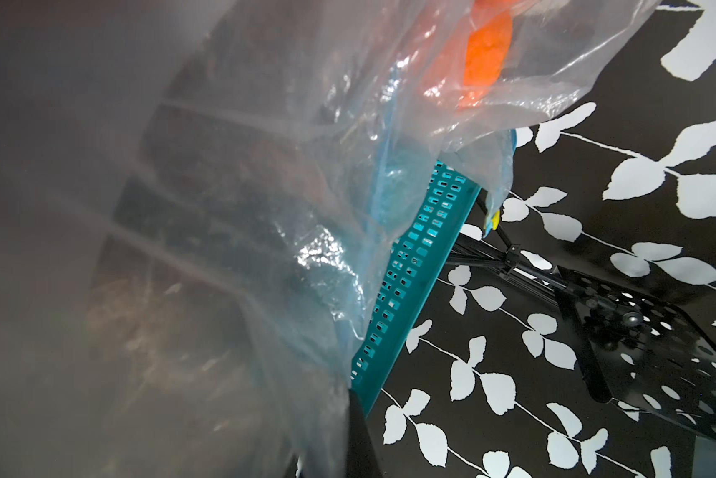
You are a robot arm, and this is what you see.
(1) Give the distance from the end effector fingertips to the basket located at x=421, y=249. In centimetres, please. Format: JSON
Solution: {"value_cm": 18.8}
